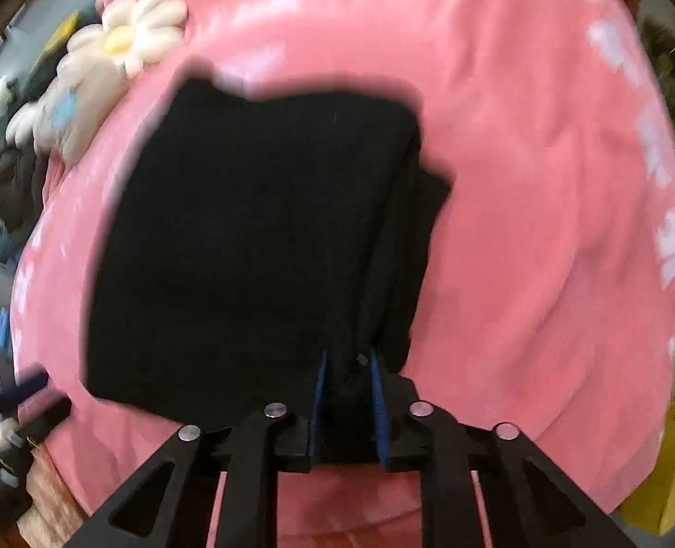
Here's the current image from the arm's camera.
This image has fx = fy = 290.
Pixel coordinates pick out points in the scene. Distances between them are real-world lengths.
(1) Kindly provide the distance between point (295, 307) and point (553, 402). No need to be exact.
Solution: 16cm
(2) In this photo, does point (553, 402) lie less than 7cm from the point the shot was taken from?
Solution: no
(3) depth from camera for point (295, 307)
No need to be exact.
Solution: 14cm
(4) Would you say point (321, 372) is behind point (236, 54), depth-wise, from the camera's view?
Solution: no
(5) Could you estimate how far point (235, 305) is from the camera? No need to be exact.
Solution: 14cm
